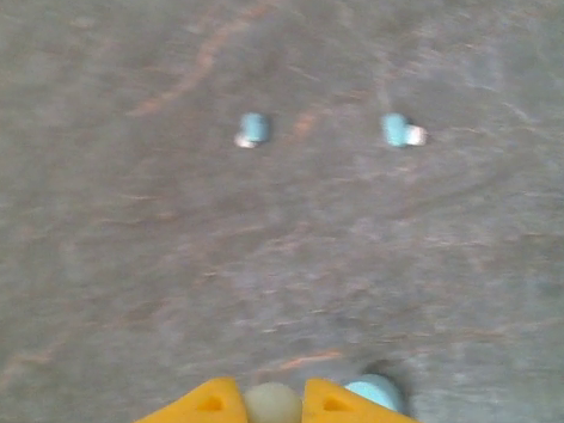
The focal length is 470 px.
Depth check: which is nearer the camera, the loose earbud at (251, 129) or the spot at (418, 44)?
spot at (418, 44)

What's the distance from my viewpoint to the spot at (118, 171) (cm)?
45.2

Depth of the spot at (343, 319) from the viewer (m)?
0.332

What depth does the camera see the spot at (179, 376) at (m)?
0.417

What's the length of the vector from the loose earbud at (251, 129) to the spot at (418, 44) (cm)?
13.1

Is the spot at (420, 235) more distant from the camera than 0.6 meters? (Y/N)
N.

